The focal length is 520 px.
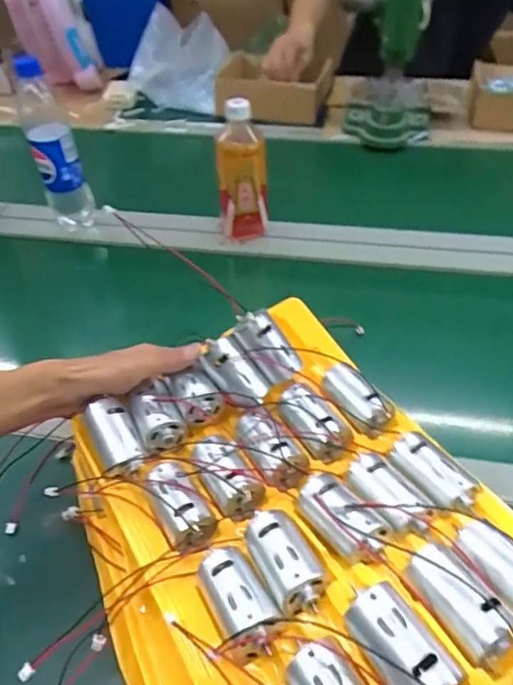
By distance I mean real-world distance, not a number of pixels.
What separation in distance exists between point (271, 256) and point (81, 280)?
34.9cm

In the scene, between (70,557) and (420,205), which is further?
(420,205)

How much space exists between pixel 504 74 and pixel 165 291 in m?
0.88

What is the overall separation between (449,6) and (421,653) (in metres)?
1.25

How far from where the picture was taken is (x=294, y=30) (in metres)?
1.22

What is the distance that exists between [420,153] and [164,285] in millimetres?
538

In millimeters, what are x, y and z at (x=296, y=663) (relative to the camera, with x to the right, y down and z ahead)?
(21, 171, 275)

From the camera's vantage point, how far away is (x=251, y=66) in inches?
49.50

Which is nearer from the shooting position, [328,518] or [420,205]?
[328,518]

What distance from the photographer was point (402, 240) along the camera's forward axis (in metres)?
0.75

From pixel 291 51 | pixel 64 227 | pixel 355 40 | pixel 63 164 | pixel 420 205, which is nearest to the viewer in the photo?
pixel 63 164

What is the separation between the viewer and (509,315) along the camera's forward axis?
0.66 metres

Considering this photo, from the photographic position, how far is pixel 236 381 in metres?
0.41

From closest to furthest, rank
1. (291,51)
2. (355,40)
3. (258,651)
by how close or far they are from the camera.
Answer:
(258,651), (291,51), (355,40)

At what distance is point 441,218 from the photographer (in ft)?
3.38

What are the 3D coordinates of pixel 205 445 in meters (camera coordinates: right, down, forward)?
(-0.039, 0.079, 0.395)

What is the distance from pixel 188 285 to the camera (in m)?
0.82

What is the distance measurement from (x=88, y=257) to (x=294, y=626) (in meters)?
0.66

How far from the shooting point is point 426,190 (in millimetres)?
995

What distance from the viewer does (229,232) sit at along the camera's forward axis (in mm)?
776

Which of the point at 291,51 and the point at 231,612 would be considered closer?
the point at 231,612

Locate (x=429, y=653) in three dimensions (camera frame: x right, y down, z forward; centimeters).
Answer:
(8.7, 15.6, 25.9)

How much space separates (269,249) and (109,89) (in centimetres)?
71.9
